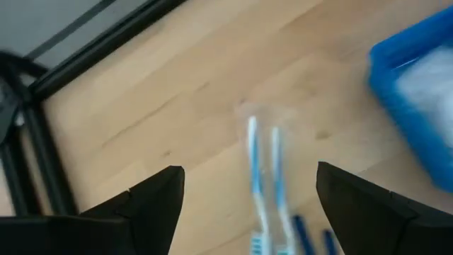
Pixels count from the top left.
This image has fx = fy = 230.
If the end effector should aim straight at the toothbrushes at (256, 173), what in-plane move is needed? 2.1 centimetres right and 7.8 centimetres down in the gripper's frame.
Would the hand remain short of the toothbrushes at (256, 173) following a 30 centimetres forward move along its axis? Return a boolean. false
